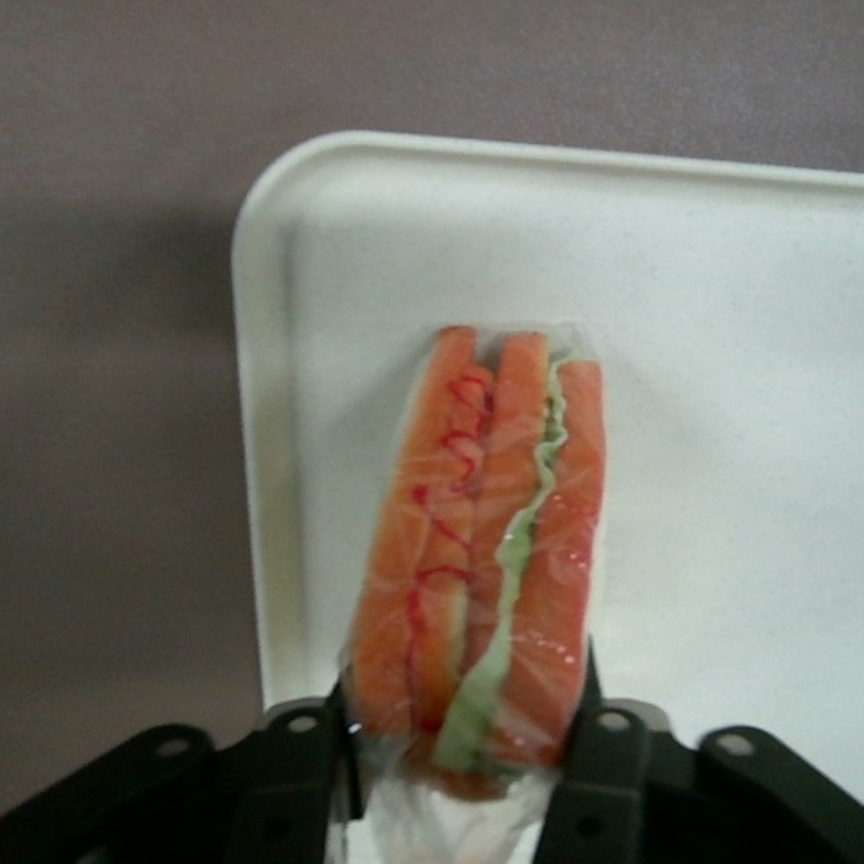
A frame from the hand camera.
(1) Robot, how far are your fingertips from the tray at (x=818, y=450)?
Solution: I'd put it at 4.9 inches.
(2) How big is the sideways gap from the hand to the sandwich at (x=481, y=558), and which way?
Solution: Just about 0.1 inches to the right.
(3) In the image seen by the wrist camera, must the arm shift upward or downward to aim at the sandwich at (x=481, y=558)?
Solution: Up, in its own frame.
